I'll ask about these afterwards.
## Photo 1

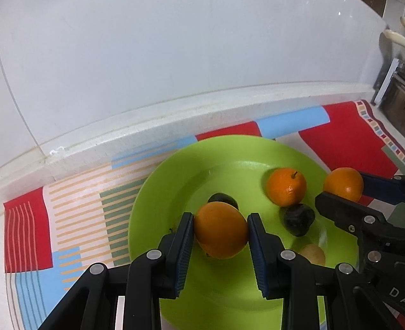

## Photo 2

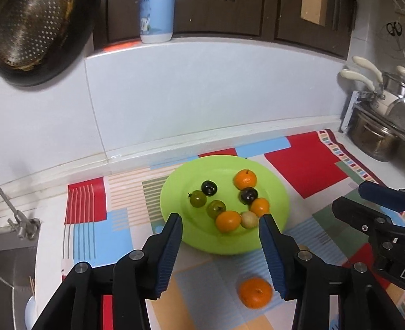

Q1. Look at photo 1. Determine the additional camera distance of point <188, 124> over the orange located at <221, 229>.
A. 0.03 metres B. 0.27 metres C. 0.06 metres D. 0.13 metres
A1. D.

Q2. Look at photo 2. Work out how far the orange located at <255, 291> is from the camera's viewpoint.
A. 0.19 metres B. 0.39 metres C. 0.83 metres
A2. A.

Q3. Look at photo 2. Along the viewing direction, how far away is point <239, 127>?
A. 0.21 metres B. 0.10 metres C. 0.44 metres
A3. C.

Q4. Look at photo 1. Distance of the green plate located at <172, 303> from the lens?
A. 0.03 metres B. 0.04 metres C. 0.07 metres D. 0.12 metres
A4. D.

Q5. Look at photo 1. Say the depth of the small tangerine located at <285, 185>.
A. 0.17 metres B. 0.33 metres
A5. A.

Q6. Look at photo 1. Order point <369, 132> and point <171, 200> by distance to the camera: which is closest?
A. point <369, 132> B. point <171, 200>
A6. B.

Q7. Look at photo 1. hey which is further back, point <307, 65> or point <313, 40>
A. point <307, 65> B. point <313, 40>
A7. A.

